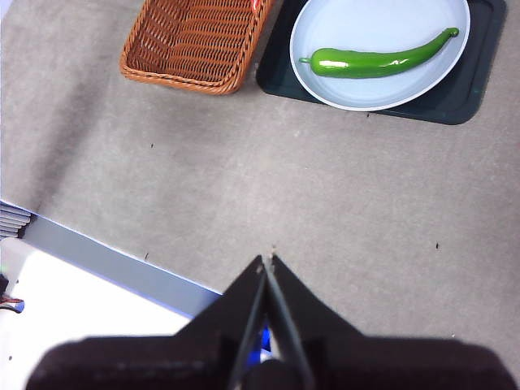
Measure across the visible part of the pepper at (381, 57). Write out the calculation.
True span ≈ 14.1 cm
Opposite edges: (312, 69), (441, 48)
Span in pixels = √((441 - 312)² + (69 - 48)²) = 131 px
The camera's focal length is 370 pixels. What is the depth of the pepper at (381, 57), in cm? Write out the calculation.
Distance = focal length × true span / span in pixels = 370 × 14.1 / 131 = 39.8 cm
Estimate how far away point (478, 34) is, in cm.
41.0
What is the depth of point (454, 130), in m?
0.40
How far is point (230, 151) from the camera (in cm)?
48.2
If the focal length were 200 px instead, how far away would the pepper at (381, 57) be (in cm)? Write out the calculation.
Distance = focal length × true span / span in pixels = 200 × 14.1 / 131 = 21.5 cm
